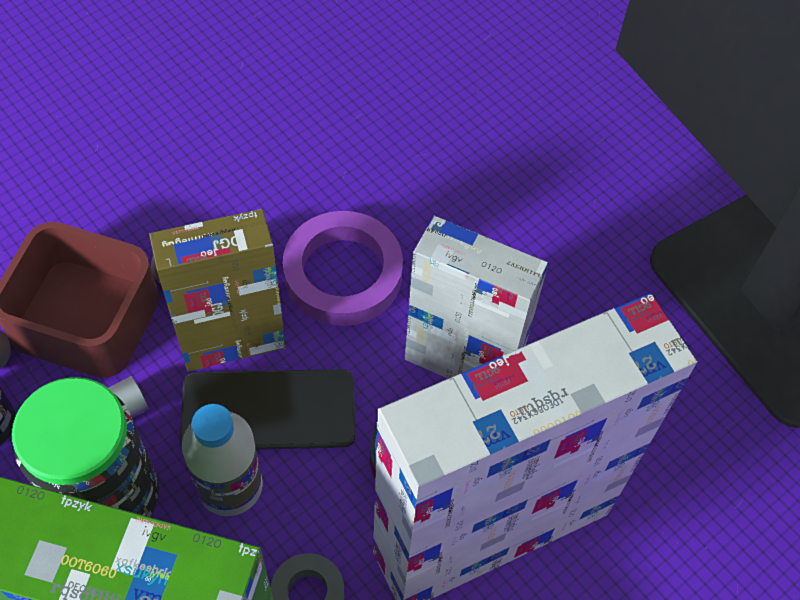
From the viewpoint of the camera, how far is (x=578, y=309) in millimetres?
1054

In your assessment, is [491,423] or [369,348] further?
[369,348]

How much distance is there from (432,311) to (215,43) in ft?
1.487

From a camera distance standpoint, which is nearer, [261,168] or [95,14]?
[261,168]

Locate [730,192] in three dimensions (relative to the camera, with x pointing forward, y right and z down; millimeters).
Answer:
(1126, 330, -107)

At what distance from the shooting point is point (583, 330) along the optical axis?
71.0 centimetres

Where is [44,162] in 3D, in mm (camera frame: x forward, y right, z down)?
(1117, -352, -136)

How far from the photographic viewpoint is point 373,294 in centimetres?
102.7

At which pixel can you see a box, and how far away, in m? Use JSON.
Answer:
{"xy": [468, 299], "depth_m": 0.883}

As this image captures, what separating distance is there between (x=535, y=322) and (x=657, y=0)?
0.310 m

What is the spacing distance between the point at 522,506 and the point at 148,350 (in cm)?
39.5

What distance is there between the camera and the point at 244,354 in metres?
1.011

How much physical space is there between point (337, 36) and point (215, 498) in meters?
0.542

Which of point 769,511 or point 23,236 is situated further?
point 23,236

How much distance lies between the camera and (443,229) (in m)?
0.873

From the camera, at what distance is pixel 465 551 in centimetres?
83.6

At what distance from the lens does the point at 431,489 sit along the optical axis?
672mm

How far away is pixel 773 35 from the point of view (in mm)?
901
